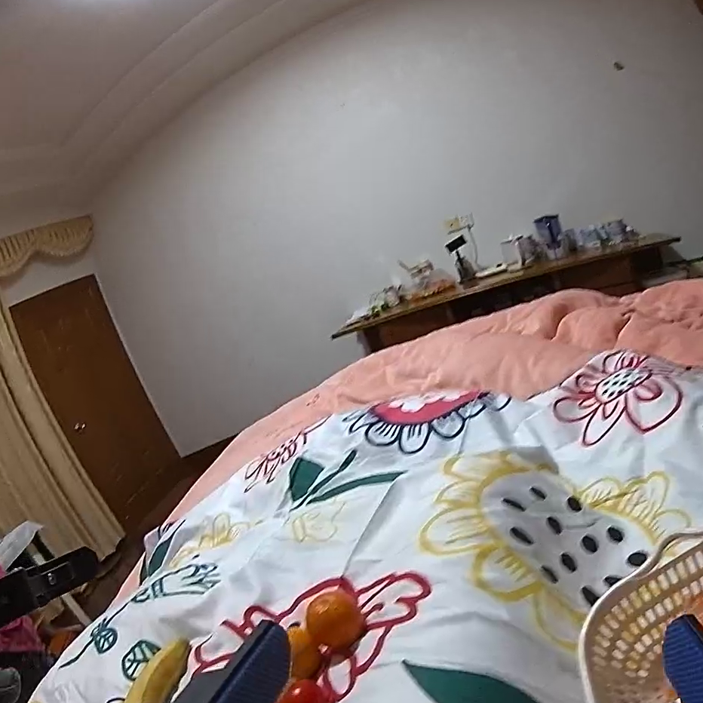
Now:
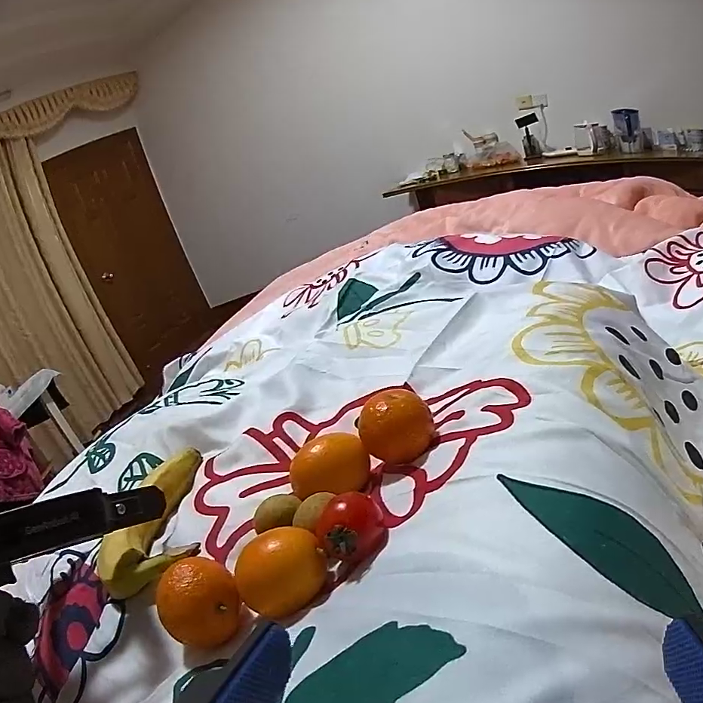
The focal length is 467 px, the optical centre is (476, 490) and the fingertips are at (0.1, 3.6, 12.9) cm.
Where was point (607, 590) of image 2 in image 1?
out of view
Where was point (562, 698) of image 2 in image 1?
out of view
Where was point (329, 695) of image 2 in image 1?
out of view
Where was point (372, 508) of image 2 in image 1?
[320, 690]
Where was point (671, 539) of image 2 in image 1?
[543, 689]
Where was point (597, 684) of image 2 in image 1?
out of view
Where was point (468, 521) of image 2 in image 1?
[381, 698]
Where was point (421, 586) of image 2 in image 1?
out of view
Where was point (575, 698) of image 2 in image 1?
out of view
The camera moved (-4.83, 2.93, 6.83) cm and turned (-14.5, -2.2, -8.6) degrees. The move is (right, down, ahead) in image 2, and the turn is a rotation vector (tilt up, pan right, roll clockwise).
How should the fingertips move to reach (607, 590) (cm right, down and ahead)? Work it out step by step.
Same point in image 1: out of view, so can't triangulate
Depth ≈ 14.2 cm
Right of the camera ≈ 4.2 cm
Down from the camera ≈ 3.2 cm
Offset = (right, down, depth) - fingertips = (4.2, 3.2, 14.2) - (0.1, 3.6, 12.9) = (4.1, -0.4, 1.3) cm
Between the fingers? maybe
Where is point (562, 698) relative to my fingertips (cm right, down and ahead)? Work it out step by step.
Same point in image 1: out of view, so can't triangulate
Depth ≈ 11.0 cm
Right of the camera ≈ 2.2 cm
Down from the camera ≈ 5.3 cm
Offset = (right, down, depth) - fingertips = (2.2, 5.3, 11.0) - (0.1, 3.6, 12.9) = (2.1, 1.7, -1.9) cm
Between the fingers? maybe
